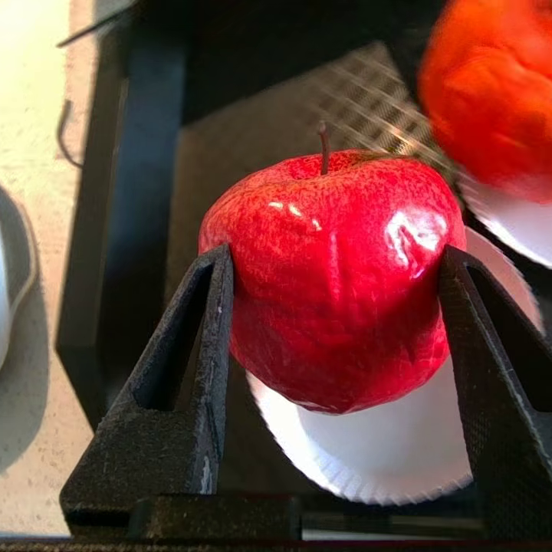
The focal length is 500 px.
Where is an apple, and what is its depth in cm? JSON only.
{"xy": [336, 223], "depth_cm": 9.6}
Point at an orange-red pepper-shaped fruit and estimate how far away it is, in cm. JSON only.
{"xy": [551, 90], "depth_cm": 13.1}
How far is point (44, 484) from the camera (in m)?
0.238
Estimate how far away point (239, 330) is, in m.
0.110
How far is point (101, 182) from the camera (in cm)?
23.6
